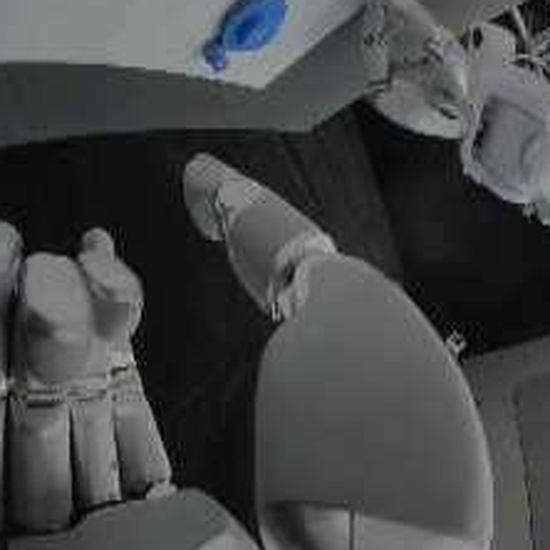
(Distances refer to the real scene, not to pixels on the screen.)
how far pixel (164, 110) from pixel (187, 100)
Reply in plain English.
Roughly 1.1 inches in a straight line.
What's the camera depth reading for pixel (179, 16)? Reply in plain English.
The camera is 8.5 inches from pixel (179, 16).
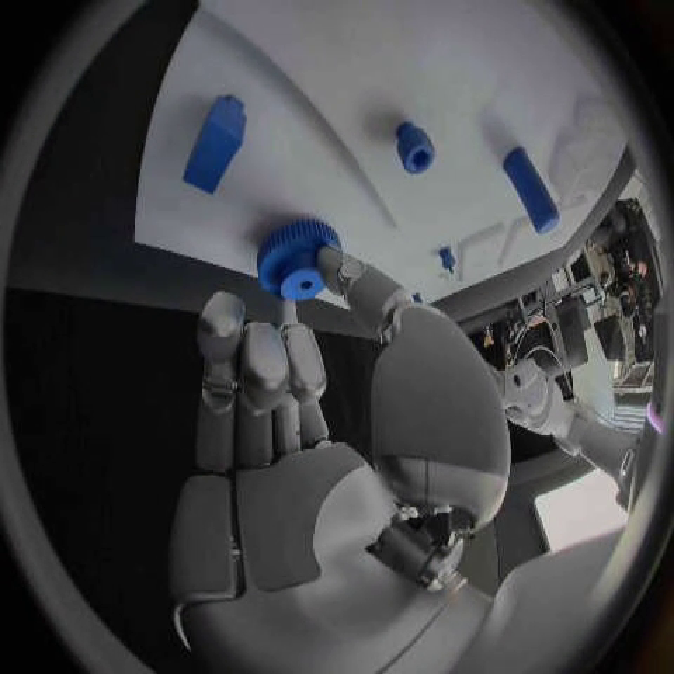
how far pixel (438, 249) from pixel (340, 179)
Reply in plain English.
Roughly 5.0 inches in a straight line.
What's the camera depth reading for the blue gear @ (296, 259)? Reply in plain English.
The camera is 4.6 inches from the blue gear @ (296, 259).
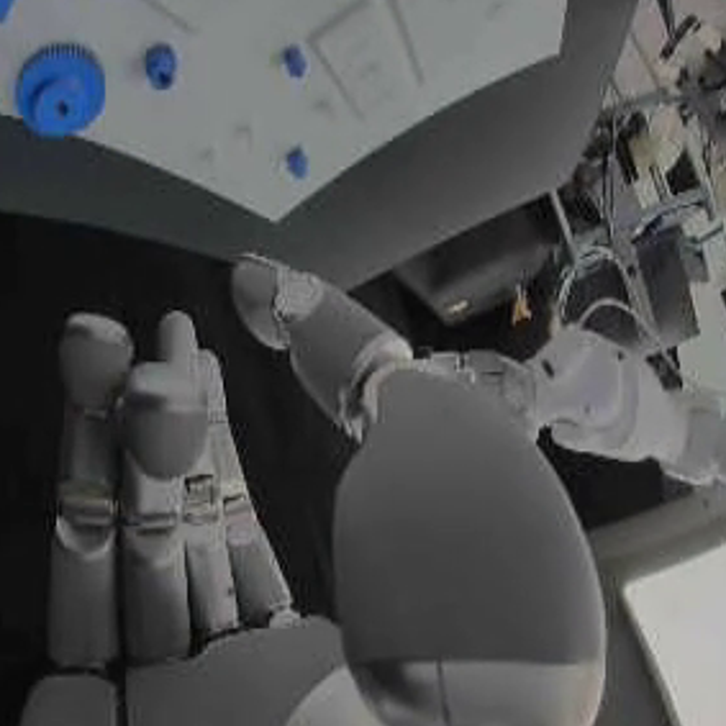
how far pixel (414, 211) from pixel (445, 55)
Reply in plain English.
Roughly 12.8 inches in a straight line.
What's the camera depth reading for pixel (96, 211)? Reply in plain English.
The camera is 10.5 inches from pixel (96, 211).
